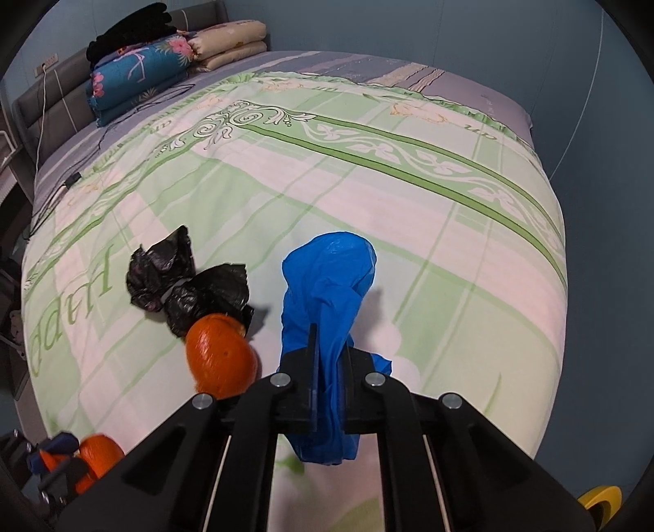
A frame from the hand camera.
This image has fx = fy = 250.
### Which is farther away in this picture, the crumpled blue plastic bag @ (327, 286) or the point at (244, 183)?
The point at (244, 183).

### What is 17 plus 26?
17 plus 26 is 43.

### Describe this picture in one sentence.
A black gripper holds a crumpled blue plastic bag over a bed with a green and white patterned cover, where crumpled black plastic and an orange object also lie.

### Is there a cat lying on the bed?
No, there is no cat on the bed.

